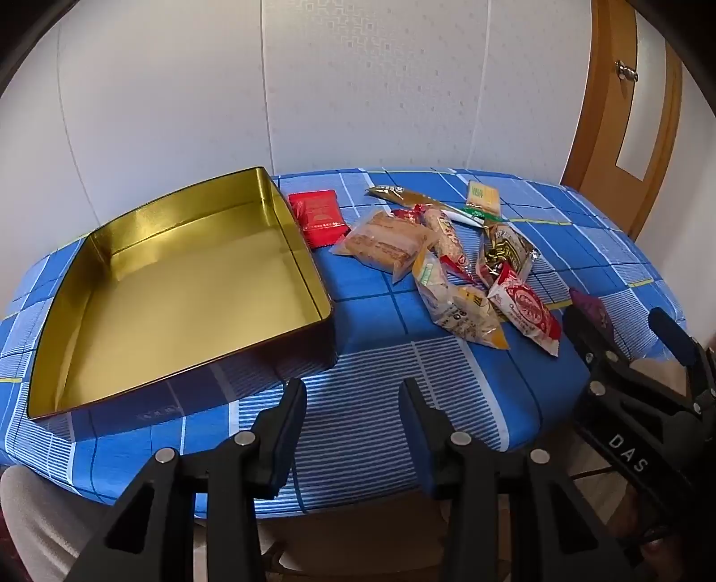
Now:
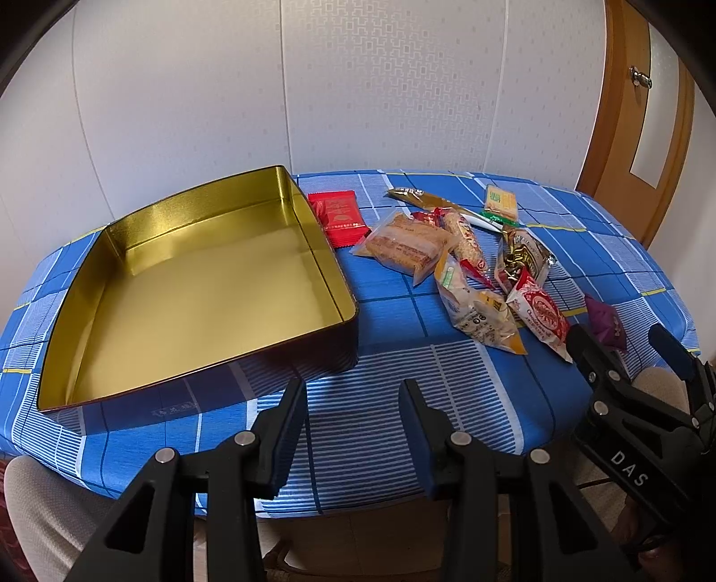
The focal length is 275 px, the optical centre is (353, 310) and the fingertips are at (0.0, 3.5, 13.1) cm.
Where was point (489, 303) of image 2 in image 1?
[469, 298]
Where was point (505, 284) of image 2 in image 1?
[486, 279]
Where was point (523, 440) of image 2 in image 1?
[509, 435]
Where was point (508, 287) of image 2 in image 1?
[490, 282]
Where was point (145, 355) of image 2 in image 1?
[130, 358]
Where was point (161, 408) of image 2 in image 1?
[146, 412]
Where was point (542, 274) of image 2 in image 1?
[525, 268]
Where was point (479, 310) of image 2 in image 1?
[460, 306]
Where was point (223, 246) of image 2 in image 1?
[206, 248]
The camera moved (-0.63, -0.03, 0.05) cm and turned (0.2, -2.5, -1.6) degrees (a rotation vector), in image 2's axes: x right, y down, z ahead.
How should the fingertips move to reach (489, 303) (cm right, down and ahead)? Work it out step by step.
Match in image 1: (469, 298)
Lens distortion: small
Corrected for the turn = (469, 298) rotated by (-0.2, 2.5, 1.6) degrees = (484, 302)
Parallax in x = 484 - 489 = -5 px, too small to triangulate
Depth ≈ 18.4 cm
Right of the camera ≈ 10.0 cm
Down from the camera ≈ -0.5 cm
Offset = (right, down, depth) - fingertips = (10.0, -0.5, 18.4) - (0.0, 3.5, 13.1) = (10.0, -4.0, 5.3) cm
Is that point where the fingertips would close? no
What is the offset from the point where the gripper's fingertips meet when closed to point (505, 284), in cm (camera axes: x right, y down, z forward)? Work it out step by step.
Match in image 1: (486, 279)
Lens distortion: too large to triangulate
Depth ≈ 22.1 cm
Right of the camera ≈ 13.7 cm
Down from the camera ≈ -2.4 cm
Offset = (right, down, depth) - fingertips = (13.7, -2.4, 22.1) - (0.0, 3.5, 13.1) = (13.7, -5.9, 9.0) cm
Is that point where the fingertips would close? no
